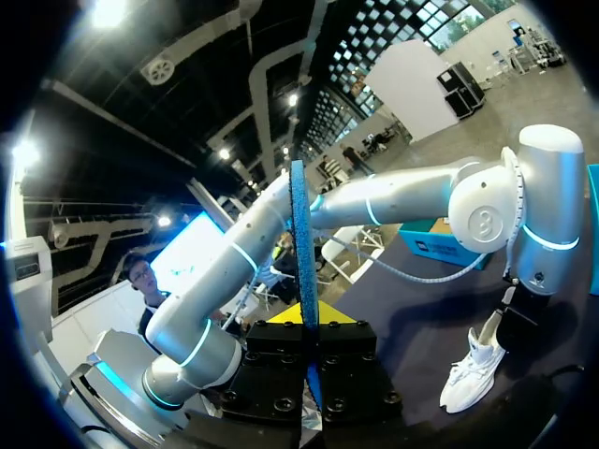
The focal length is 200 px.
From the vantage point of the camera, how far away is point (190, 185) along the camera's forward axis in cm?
566.2

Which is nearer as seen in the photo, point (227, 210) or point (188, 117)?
point (188, 117)

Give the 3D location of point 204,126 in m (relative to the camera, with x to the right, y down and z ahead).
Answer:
(-3.139, -2.998, 4.528)

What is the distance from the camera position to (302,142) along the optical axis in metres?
7.254

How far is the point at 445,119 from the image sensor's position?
154.17 inches

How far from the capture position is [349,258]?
3106mm

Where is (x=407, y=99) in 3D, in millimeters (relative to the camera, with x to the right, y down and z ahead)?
(2769, -3803, 4334)

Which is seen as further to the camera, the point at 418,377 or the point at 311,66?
the point at 311,66

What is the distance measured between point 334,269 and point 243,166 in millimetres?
5577

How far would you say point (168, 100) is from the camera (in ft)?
9.855

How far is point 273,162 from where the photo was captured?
7145 millimetres

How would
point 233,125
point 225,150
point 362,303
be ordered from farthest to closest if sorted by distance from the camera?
1. point 225,150
2. point 233,125
3. point 362,303

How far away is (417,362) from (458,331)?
13.6cm

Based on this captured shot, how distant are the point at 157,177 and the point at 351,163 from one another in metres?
6.541

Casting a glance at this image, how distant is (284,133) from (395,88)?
14.616ft

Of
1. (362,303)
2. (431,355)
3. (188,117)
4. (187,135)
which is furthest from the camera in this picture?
(187,135)

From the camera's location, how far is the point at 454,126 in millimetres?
3637

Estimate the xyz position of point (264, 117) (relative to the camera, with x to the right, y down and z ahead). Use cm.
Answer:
(-164.2, -383.5, 579.6)

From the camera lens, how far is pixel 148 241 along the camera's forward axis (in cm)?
512.6

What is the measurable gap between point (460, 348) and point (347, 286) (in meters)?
2.246

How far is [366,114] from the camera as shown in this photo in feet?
20.112

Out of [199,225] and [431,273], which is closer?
[431,273]

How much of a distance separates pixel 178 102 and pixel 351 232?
5.096 meters
